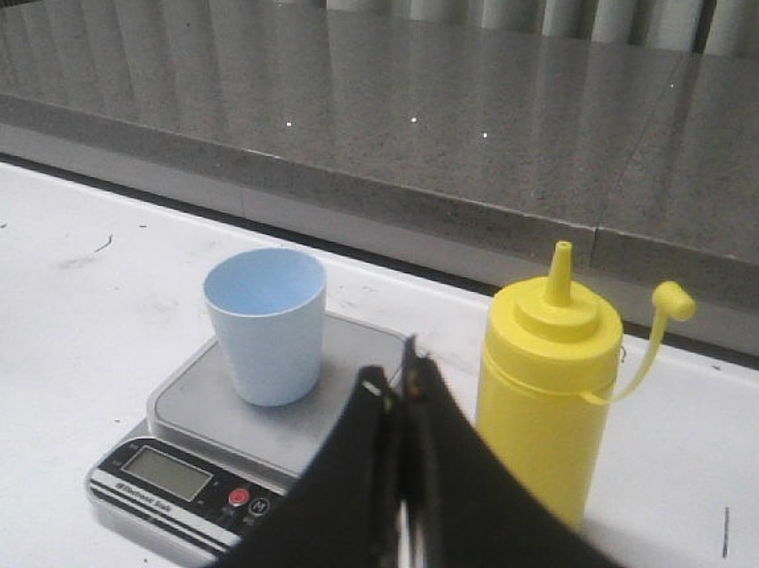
Q: Which way would a fan aimed from the bottle at pixel x=554, y=336 at the cup push the air, left or right as seen by the camera?
A: left
Q: If the bottle at pixel x=554, y=336 is ranked as less distant from the camera than the cup, is that ranking wrong or correct?
A: correct
Q: If the photo were cut vertically halfway between the cup and the bottle at pixel x=554, y=336, would the cup be on the left or right piece?
A: left
